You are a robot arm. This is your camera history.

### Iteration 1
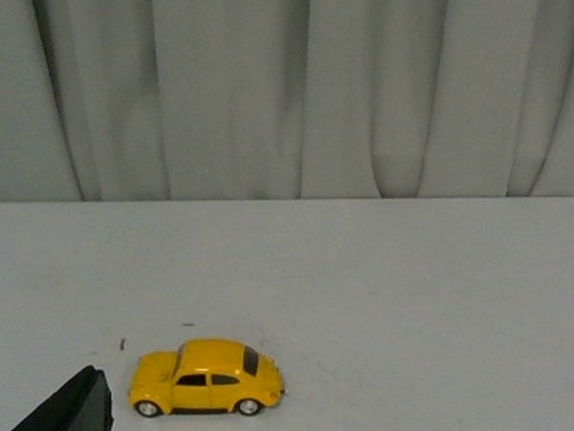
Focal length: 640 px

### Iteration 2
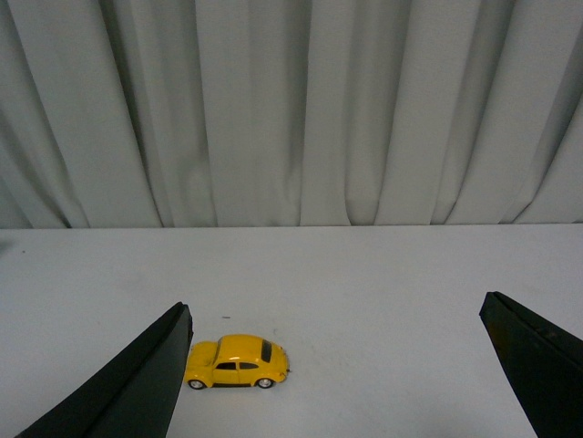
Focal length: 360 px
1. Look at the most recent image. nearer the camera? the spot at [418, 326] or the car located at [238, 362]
The car located at [238, 362], by the look of it.
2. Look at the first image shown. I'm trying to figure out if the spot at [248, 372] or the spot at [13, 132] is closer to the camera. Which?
The spot at [248, 372] is closer to the camera.

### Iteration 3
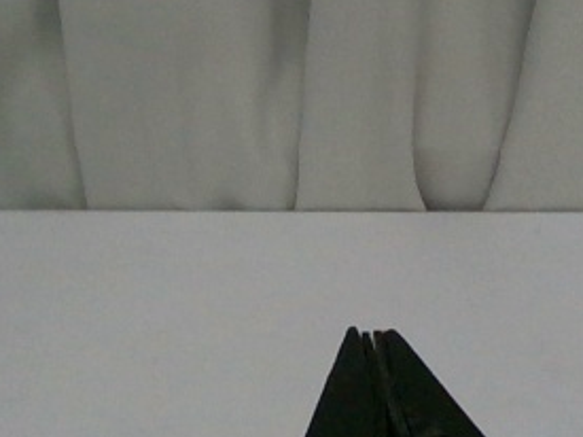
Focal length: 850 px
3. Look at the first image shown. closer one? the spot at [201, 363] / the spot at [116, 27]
I'd say the spot at [201, 363].

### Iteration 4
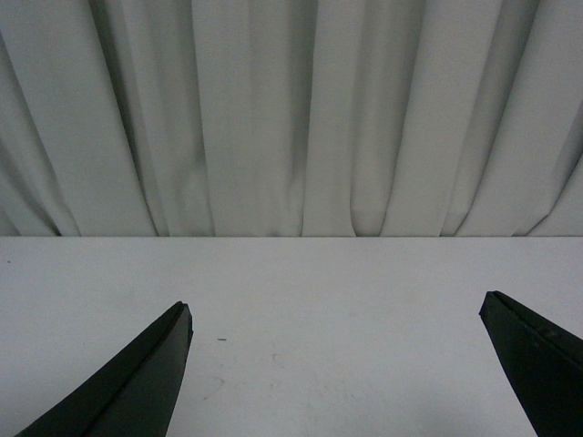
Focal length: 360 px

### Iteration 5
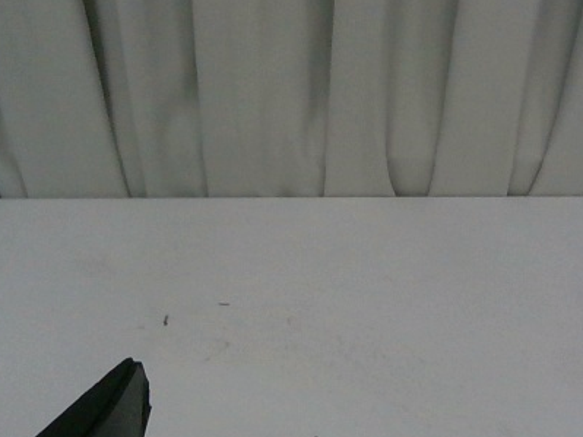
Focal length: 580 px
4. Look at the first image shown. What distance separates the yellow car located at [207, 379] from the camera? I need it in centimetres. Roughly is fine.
Roughly 40 cm.
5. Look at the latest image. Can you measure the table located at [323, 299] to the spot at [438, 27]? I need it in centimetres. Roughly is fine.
Just about 28 cm.
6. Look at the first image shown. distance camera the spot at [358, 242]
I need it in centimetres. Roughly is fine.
Its depth is about 65 cm.
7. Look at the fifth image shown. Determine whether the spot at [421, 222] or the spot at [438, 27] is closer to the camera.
The spot at [438, 27] is closer to the camera.
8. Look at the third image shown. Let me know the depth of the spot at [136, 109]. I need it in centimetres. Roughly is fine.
Approximately 52 cm.
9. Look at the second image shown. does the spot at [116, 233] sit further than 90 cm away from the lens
no
